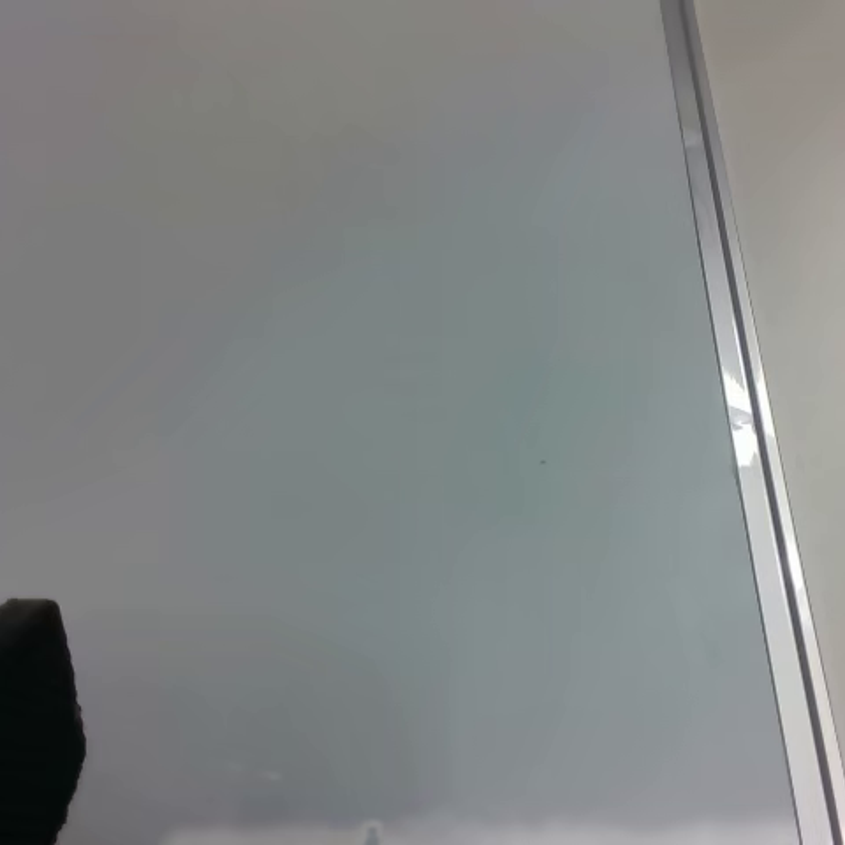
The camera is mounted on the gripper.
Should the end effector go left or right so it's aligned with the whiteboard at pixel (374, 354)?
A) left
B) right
A
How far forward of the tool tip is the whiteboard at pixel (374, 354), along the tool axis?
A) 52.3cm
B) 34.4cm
B
